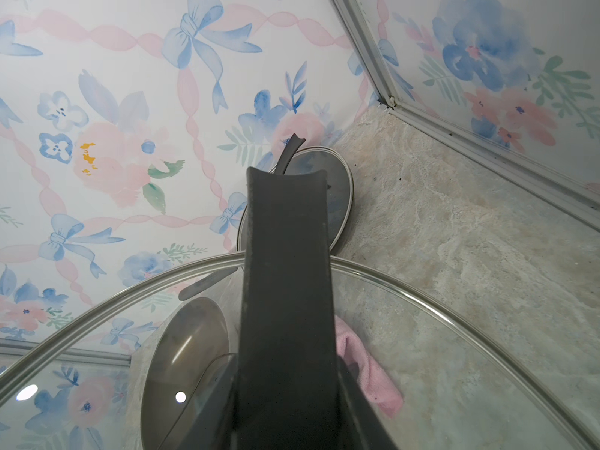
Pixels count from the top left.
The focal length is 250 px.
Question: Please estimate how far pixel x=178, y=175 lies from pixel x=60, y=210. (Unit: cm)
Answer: 27.1 cm

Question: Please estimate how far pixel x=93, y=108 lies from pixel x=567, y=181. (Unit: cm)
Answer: 82.5 cm

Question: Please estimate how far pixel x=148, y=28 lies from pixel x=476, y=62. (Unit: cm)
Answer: 55.6 cm

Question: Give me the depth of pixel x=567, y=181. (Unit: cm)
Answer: 37.7 cm

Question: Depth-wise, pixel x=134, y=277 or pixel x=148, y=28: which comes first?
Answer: Pixel x=148, y=28

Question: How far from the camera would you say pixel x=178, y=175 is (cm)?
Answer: 62.2 cm

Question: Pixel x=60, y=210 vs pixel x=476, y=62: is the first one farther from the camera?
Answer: Yes

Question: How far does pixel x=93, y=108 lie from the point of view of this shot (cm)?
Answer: 49.1 cm

